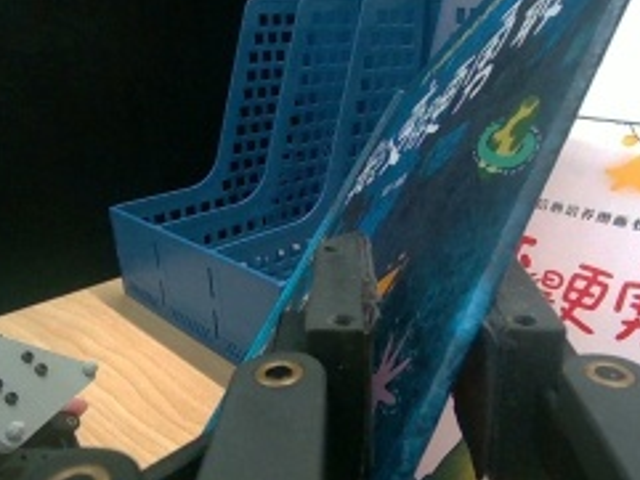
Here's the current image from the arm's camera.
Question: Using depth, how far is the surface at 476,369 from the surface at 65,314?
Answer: 54.2 centimeters

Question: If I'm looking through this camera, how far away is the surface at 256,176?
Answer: 65.3 centimeters

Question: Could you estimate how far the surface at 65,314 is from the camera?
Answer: 55.2 centimeters

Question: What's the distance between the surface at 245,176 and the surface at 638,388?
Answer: 59.4 centimeters

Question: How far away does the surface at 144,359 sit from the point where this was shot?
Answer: 47.0 centimeters

